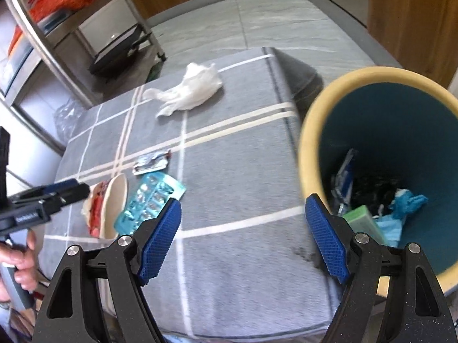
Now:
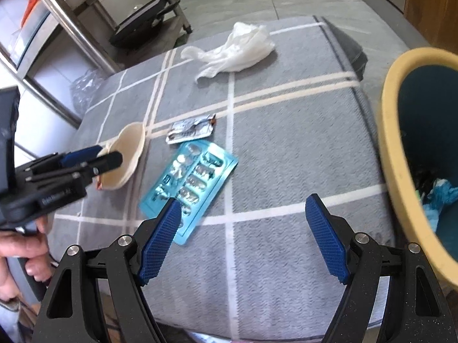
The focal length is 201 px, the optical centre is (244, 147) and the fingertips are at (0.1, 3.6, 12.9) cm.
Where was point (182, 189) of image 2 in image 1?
[145, 212]
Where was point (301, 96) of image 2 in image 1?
[239, 130]
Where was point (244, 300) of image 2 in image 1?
[192, 300]
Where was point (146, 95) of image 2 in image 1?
[118, 130]
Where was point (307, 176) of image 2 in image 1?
[238, 200]
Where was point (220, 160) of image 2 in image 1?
[172, 188]
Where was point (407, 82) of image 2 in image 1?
[341, 106]
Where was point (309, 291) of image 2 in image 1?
[243, 295]
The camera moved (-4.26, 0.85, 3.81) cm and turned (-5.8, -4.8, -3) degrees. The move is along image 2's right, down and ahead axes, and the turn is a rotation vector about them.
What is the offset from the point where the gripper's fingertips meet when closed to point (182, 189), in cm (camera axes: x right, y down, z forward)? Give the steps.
Same point in image 1: (145, 212)
Lens distortion: too large to triangulate
Estimated depth ≈ 17.4 cm
Right of the camera ≈ -5.6 cm
Down from the camera ≈ 3.8 cm
Offset = (right, down, depth) − fingertips = (-5.6, 3.8, 17.4) − (0.1, 3.6, 12.9) = (-5.7, 0.2, 4.5) cm
Between the fingers? no
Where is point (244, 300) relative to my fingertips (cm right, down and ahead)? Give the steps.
Same point in image 1: (192, 300)
Lens distortion: too large to triangulate
Estimated depth ≈ 12.2 cm
Right of the camera ≈ 0.0 cm
Down from the camera ≈ 11.8 cm
Offset = (right, down, depth) − fingertips = (0.0, 11.8, 12.2) − (0.1, 3.6, 12.9) = (-0.1, 8.2, -0.7) cm
Between the fingers? no
